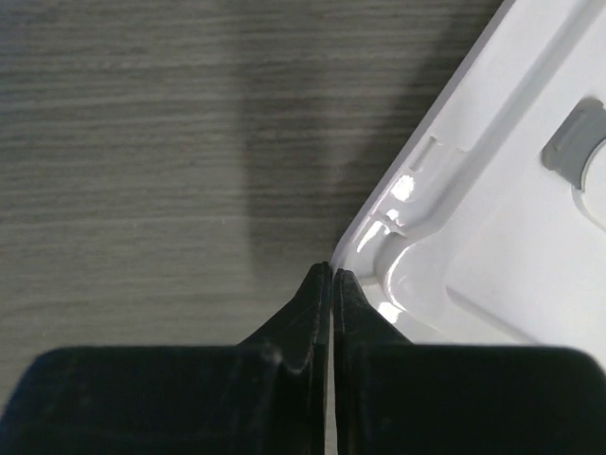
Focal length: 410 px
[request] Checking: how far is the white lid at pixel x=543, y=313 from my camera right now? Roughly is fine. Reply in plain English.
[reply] The depth of the white lid at pixel x=543, y=313 is 17 cm.
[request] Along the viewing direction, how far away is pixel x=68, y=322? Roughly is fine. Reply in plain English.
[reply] From the lens, pixel x=68, y=322 is about 18 cm away.
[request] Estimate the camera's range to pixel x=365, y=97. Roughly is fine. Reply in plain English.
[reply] The estimated depth of pixel x=365, y=97 from the camera is 14 cm.
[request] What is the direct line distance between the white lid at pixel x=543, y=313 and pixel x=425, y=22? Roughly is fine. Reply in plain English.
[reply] Going straight from the white lid at pixel x=543, y=313 to pixel x=425, y=22 covers 13 cm.
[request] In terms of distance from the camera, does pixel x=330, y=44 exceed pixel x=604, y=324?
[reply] no
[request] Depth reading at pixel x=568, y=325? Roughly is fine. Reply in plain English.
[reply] In camera coordinates, pixel x=568, y=325 has a depth of 18 cm.
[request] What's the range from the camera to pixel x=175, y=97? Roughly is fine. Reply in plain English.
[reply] The estimated depth of pixel x=175, y=97 from the camera is 15 cm.
